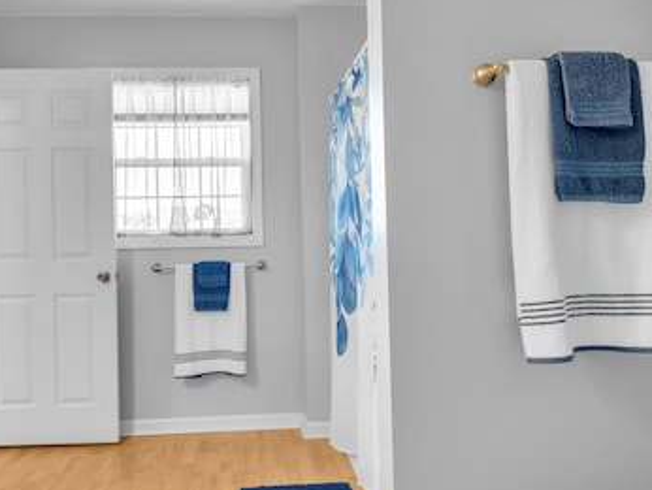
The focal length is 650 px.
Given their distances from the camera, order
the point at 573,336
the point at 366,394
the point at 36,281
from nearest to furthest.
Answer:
the point at 573,336 → the point at 366,394 → the point at 36,281

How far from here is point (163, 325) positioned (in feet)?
11.7

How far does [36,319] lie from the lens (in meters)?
3.31

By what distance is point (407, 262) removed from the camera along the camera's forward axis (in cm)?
148

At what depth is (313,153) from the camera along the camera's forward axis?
3588 millimetres

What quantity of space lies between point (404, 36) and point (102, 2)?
8.25 feet

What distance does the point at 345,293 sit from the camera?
279cm

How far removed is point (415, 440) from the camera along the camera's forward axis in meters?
1.48

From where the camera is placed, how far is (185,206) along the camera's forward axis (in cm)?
359

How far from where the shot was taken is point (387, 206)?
147 centimetres

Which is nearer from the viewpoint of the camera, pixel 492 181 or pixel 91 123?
pixel 492 181

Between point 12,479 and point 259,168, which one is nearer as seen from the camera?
point 12,479

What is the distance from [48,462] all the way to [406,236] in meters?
2.49

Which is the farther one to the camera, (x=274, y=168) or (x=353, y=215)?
(x=274, y=168)

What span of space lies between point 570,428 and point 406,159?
722 millimetres

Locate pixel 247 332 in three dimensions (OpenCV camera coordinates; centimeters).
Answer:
(-44, 49, 363)

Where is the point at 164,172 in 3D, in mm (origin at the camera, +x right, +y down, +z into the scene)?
(-898, -403, 3570)

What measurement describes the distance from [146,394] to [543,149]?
2.77 m

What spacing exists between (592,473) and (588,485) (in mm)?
27

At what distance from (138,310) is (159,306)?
4.5 inches

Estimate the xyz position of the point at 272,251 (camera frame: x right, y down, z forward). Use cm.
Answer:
(-31, 4, 368)

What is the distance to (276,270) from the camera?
368cm

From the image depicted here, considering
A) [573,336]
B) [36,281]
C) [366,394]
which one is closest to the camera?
[573,336]
